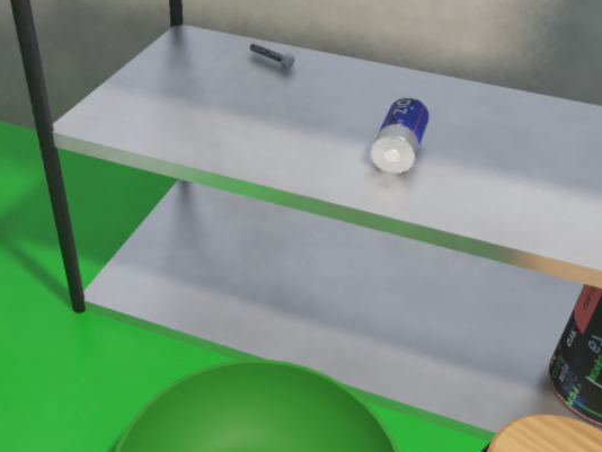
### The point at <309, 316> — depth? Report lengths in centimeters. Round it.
53

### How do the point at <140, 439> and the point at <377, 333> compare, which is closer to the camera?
point at <140, 439>

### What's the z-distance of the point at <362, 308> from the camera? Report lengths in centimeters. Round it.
54

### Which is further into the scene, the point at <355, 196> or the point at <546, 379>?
point at <546, 379>

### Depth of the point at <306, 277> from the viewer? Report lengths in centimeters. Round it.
56

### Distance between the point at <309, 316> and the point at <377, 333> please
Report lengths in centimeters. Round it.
5

